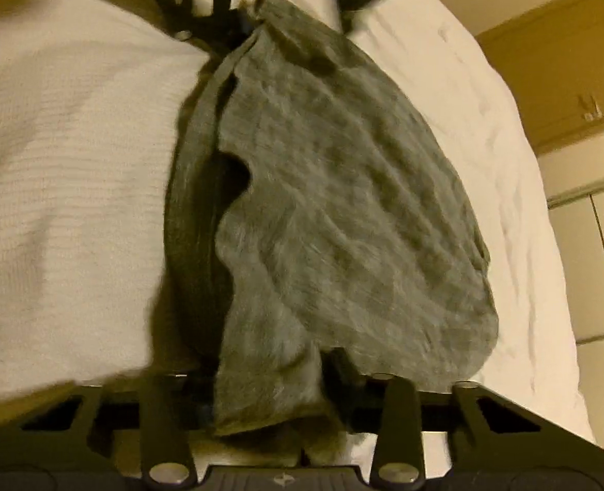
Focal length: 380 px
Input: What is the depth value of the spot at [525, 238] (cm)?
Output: From the viewpoint of this photo, the spot at [525, 238] is 59.5 cm away.
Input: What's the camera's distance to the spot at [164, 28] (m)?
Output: In this image, the depth of the spot at [164, 28] is roughly 0.157 m.
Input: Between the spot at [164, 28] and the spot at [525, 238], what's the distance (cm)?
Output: In the real scene, the spot at [164, 28] and the spot at [525, 238] are separated by 64.7 cm, point to point.
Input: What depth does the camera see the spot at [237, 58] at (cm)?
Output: Looking through the camera, the spot at [237, 58] is about 16.4 cm away.
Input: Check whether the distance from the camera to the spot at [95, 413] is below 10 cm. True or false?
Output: true
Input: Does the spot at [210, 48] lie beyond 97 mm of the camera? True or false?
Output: true
